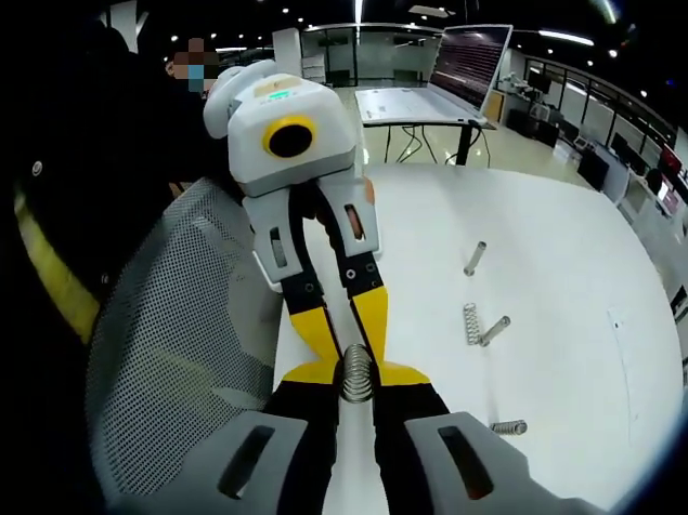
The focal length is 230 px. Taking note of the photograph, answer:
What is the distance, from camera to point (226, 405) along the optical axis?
0.604ft

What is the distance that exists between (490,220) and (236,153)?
419mm

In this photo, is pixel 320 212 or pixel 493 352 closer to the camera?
pixel 320 212

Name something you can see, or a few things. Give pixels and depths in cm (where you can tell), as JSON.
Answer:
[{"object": "laptop", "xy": [468, 62]}, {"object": "coil", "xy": [357, 372], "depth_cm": 10.6}]

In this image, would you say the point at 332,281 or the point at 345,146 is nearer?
the point at 345,146

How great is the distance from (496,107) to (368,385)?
17.247 ft

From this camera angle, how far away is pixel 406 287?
29.0 centimetres

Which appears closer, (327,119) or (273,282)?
(327,119)

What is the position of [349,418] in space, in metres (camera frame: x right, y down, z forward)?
(0.004, 0.163, 0.192)

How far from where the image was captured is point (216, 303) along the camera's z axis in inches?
8.66

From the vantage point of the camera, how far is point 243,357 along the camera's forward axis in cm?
22.9

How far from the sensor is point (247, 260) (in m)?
0.275

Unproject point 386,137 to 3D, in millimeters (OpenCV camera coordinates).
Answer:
(520, -1516, 2591)

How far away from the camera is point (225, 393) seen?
190mm

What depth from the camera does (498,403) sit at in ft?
0.571

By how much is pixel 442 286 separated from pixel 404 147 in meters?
2.542

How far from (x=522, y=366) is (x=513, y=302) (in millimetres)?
94

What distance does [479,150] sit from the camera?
7.579 feet
